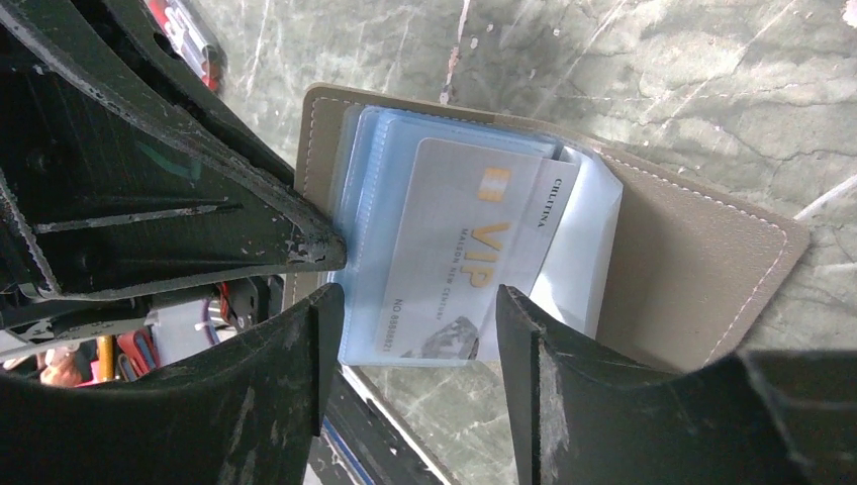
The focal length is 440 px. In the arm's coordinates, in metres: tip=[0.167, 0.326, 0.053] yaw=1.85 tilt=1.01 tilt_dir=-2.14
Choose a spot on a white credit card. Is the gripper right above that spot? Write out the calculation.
White credit card: pixel (486, 201)
Spot straight below the gripper: (419, 295)
Error right in the image ≈ 0.018 m
Error up in the image ≈ 0.032 m
Image right, in the arm's axes = (cos(yaw), sin(yaw)) = (cos(1.85), sin(1.85)) = (-0.276, 0.961)
Image up, in the arm's axes = (-sin(yaw), cos(yaw)) = (-0.961, -0.276)
Move = error right × image right + error up × image up = 0.018 × (-0.276, 0.961) + 0.032 × (-0.961, -0.276) = (-0.036, 0.008) m
Goal = tip + move = (0.167, 0.326) + (-0.036, 0.008) = (0.131, 0.334) m
Distance to move = √((-0.036)² + 0.008²) = 0.037 m
Lined up (within 0.02 m)? 0.037 ≥ 0.02, so no
